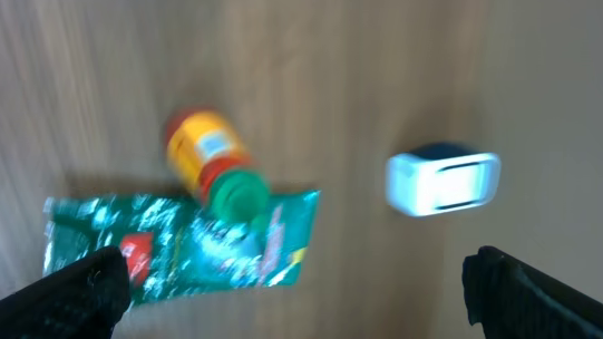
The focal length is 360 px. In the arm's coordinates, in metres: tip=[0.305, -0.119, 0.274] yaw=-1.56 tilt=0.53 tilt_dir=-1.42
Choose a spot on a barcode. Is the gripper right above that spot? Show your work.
Barcode: at (213, 145)
Where the gripper would land: (141, 70)
Error right in the image ≈ 0.038 m
Error up in the image ≈ -0.053 m
Image right, in the arm's axes = (cos(yaw), sin(yaw)) = (cos(-1.56), sin(-1.56)) = (0.011, -1.000)
Image up, in the arm's axes = (-sin(yaw), cos(yaw)) = (1.000, 0.011)
Move = error right × image right + error up × image up = 0.038 × (0.011, -1.000) + (-0.053) × (1.000, 0.011) = (-0.053, -0.039) m
New position = tip + move = (0.305, -0.119) + (-0.053, -0.039) = (0.252, -0.158) m
Distance to move = √((-0.053)² + (-0.039)²) = 0.066 m
Lined up (within 0.02 m)? 0.066 ≥ 0.02, so no
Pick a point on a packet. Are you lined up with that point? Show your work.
Packet: at (193, 254)
Where the gripper would land: (141, 70)
Error right in the image ≈ 0.021 m
Error up in the image ≈ -0.202 m
Image right, in the arm's axes = (cos(yaw), sin(yaw)) = (cos(-1.56), sin(-1.56)) = (0.011, -1.000)
Image up, in the arm's axes = (-sin(yaw), cos(yaw)) = (1.000, 0.011)
Move = error right × image right + error up × image up = 0.021 × (0.011, -1.000) + (-0.202) × (1.000, 0.011) = (-0.202, -0.023) m
New position = tip + move = (0.305, -0.119) + (-0.202, -0.023) = (0.103, -0.142) m
Distance to move = √((-0.202)² + (-0.023)²) = 0.203 m
Lined up (within 0.02 m)? 0.203 ≥ 0.02, so no
